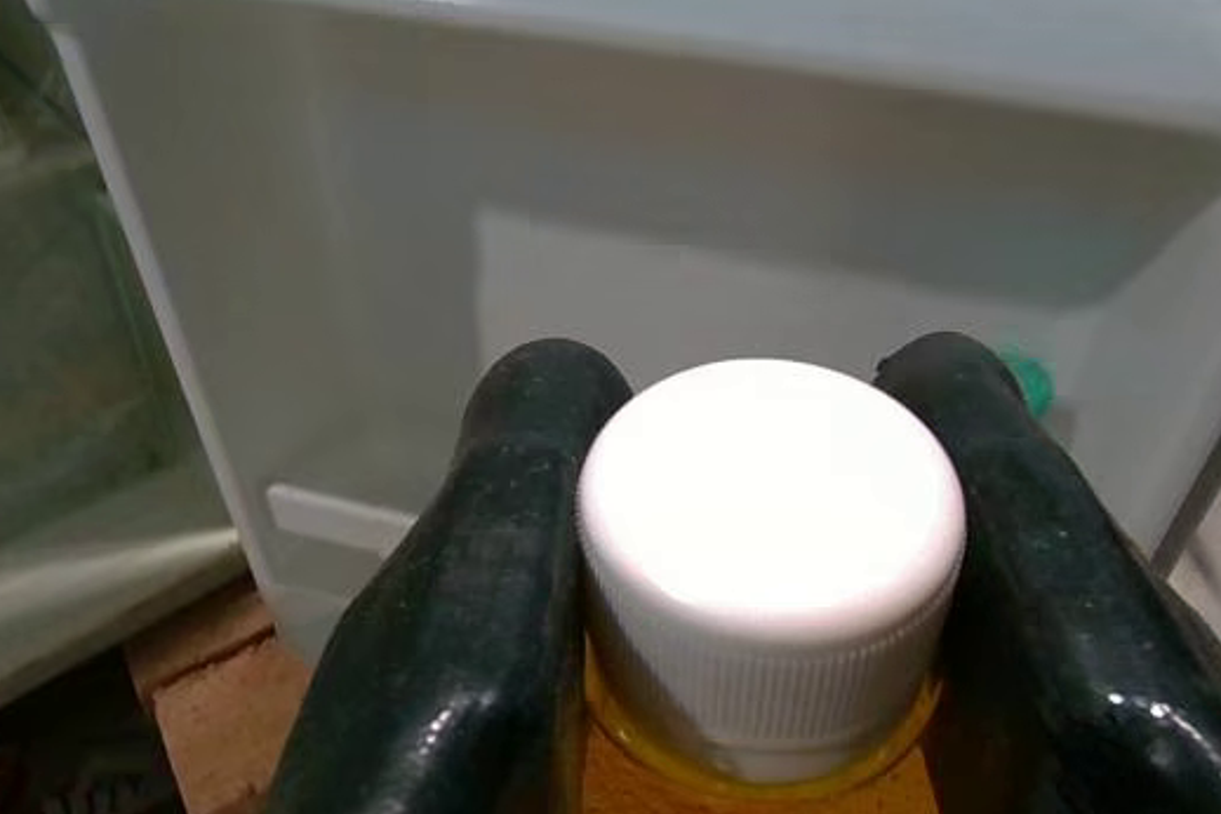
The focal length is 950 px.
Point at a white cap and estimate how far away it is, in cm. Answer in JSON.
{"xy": [770, 525], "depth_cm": 6.5}
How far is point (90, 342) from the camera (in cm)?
54.3
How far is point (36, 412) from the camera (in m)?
0.543
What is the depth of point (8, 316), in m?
0.506
